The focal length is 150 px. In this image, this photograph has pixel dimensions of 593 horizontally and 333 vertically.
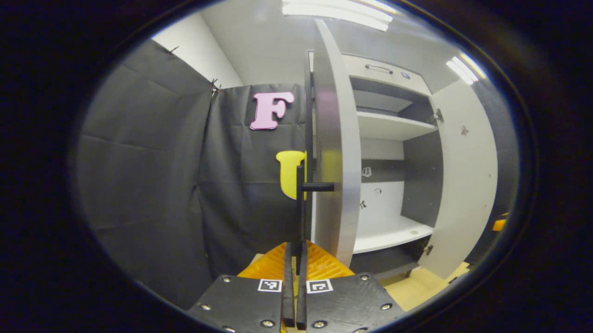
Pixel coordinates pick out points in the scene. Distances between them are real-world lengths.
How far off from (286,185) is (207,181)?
1.648 ft

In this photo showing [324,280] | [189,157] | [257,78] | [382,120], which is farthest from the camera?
[257,78]

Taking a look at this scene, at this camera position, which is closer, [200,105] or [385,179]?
[385,179]

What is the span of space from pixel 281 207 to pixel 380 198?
0.523 meters

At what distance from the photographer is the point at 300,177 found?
0.131 meters

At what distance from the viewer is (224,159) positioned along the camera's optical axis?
818 millimetres

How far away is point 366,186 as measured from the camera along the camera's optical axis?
548mm

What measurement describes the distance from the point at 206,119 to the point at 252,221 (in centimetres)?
81.2

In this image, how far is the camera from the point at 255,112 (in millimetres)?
817

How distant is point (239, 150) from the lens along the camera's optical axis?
819 mm

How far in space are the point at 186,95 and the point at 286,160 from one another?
803 mm

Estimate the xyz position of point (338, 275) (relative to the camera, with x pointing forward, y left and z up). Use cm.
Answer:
(6.7, -2.7, -7.5)

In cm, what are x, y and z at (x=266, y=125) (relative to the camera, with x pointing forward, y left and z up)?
(81.3, 17.0, 29.3)

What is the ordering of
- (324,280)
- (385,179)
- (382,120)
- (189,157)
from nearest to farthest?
(324,280)
(382,120)
(385,179)
(189,157)

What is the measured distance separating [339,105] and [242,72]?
7.759 feet

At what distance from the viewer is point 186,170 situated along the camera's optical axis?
2.312ft

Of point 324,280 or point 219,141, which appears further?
point 219,141

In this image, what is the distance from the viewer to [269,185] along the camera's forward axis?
81.5 centimetres

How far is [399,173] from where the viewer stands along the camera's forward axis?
0.540m

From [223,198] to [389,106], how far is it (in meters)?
1.035

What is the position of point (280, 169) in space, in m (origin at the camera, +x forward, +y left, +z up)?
(0.807, 0.084, -0.003)

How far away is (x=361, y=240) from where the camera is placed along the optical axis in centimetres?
38.9

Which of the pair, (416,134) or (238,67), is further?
(238,67)
